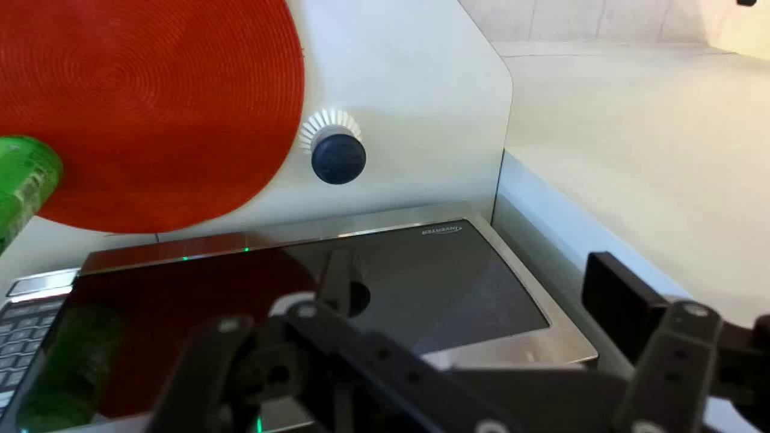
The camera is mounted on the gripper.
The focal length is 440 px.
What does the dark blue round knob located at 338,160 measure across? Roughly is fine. Best guess: 6 centimeters.
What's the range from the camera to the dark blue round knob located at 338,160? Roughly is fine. The dark blue round knob located at 338,160 sits about 46 centimeters away.
